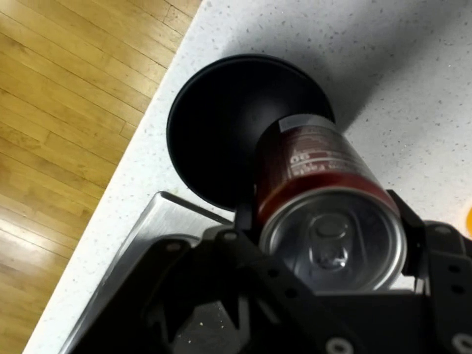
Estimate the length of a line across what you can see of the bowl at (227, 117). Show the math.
True size ≈ 11.4 cm
Edge pixels: (178, 174), (297, 68)
Apparent size = √((297 − 178)² + (174 − 68)²) = 159 px
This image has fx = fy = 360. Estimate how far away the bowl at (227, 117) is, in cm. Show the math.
Depth = focal length × true size / apparent size = 360 × 11.4 / 159 = 25.8 cm
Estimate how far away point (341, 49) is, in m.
0.276
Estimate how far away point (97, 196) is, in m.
1.330
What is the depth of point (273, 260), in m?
0.103
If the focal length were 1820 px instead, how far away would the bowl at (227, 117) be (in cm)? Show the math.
Depth = focal length × true size / apparent size = 1820 × 11.4 / 159 = 130.5 cm
